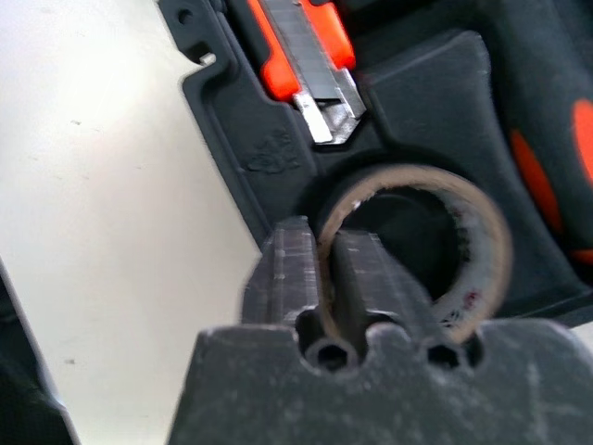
Prompt: Can you measure the tape roll seen at 421,243 to the spot at 42,158 in inches?
Response: 5.9 inches

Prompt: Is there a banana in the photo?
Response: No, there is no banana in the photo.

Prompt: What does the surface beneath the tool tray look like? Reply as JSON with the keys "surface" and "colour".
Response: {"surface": "smooth, flat surface", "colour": "off-white"}

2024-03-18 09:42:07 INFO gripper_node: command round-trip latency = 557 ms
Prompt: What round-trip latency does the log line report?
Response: 557 ms

Prompt: So how far away from us is the spot at 512,104 in this picture in inches?
Response: 3.8 inches

Prompt: How far is the tape roll seen at 421,243 from where the picture was taken in inches?
Response: 4.2 inches

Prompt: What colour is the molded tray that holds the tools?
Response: The molded tray is black.

